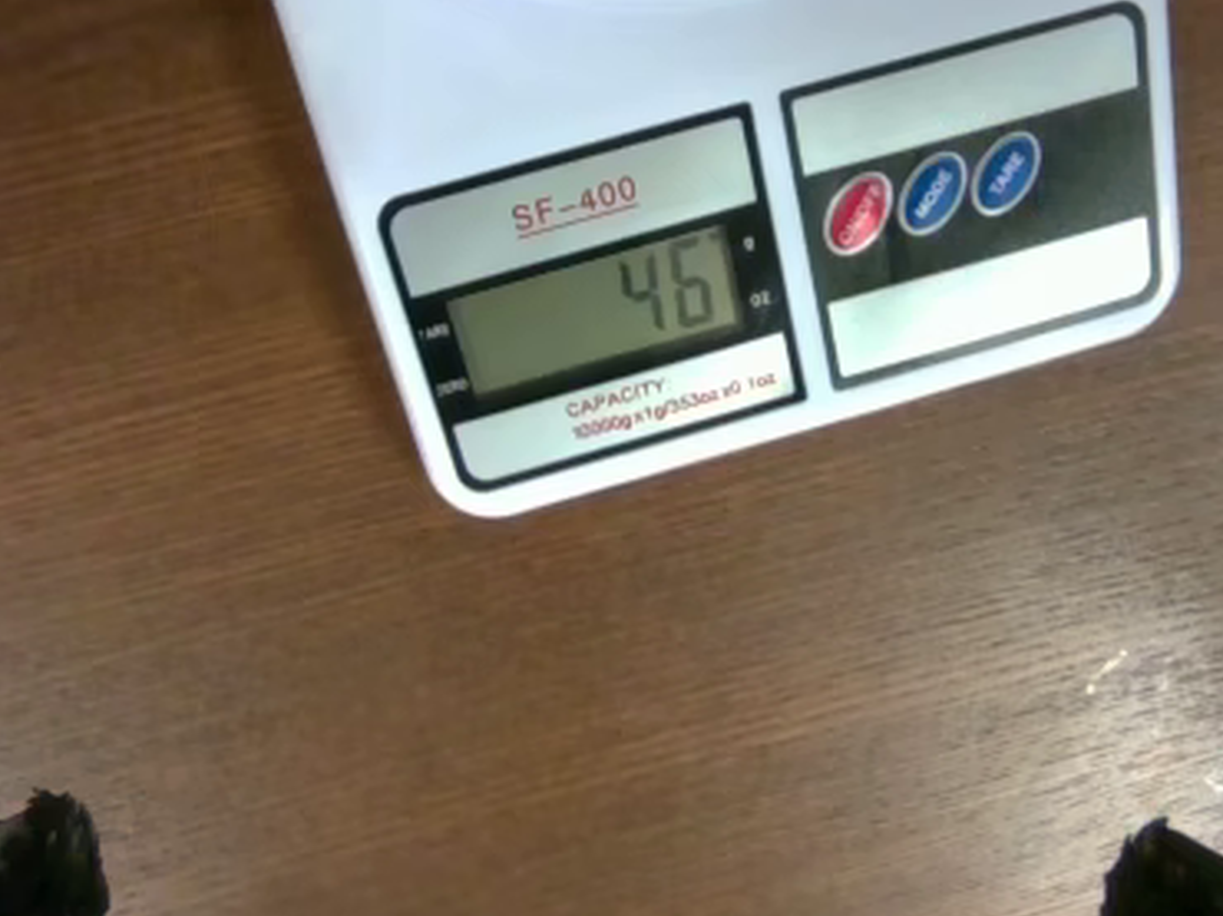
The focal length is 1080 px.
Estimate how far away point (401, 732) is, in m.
0.230
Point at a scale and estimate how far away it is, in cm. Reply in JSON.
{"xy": [553, 67], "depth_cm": 18.2}
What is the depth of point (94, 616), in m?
0.218
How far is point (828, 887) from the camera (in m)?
0.248
